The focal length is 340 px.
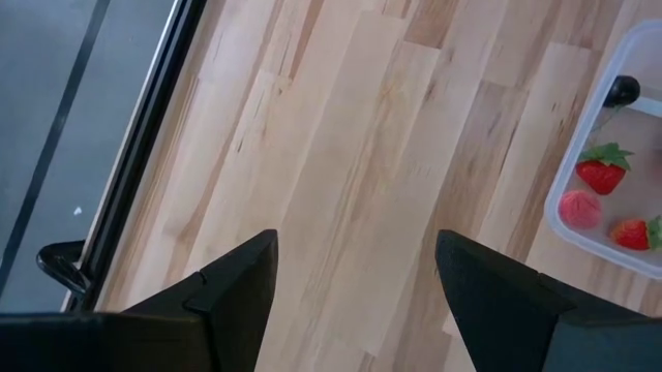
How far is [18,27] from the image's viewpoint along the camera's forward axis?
163.3 centimetres

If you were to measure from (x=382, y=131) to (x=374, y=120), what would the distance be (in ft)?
0.045

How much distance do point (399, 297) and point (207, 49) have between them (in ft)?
1.124

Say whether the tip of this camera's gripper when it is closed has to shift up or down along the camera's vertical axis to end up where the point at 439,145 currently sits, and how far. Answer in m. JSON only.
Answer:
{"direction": "up", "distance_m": 0.061}

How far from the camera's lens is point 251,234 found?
35.4 cm

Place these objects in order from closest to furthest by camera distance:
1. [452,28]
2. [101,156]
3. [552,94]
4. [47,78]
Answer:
[552,94] < [452,28] < [101,156] < [47,78]

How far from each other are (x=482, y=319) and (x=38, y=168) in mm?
2029

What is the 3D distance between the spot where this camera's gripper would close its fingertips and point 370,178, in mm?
224

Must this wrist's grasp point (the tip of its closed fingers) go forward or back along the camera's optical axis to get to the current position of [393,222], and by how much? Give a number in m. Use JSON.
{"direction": "forward", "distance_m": 0.212}

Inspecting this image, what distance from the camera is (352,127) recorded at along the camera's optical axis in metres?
0.338

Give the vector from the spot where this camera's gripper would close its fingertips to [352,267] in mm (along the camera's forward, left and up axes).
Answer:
(218, -8, -57)

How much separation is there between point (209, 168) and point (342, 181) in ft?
0.499

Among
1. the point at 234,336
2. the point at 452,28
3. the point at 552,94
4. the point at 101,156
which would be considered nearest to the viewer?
the point at 234,336

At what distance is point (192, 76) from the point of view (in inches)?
15.17

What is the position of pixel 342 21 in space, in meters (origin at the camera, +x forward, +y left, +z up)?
(0.350, -0.010, 0.176)

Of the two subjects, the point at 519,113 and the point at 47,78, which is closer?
the point at 519,113

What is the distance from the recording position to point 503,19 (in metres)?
0.312

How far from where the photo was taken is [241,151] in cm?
36.4

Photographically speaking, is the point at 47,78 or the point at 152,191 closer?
the point at 152,191

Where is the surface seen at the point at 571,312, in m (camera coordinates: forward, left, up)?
(0.058, -0.042, -0.022)

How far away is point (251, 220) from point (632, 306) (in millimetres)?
347

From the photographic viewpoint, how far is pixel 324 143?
34.4cm

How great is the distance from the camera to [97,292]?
38.6 centimetres

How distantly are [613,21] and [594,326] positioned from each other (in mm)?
357

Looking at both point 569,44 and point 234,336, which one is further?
point 569,44

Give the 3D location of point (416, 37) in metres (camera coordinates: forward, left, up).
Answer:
(0.330, -0.082, 0.150)

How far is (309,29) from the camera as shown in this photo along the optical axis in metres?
0.357
